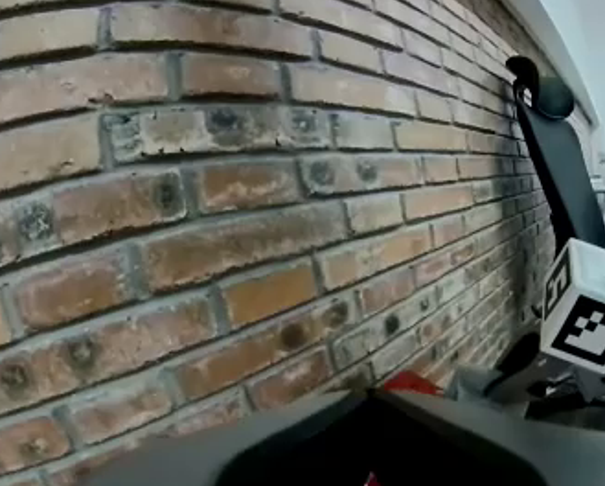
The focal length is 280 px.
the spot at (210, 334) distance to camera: 28.1 cm
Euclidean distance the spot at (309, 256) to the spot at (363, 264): 8.7 cm
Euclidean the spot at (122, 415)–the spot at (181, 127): 28.6 cm
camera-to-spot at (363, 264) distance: 37.8 cm
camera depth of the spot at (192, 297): 27.2 cm
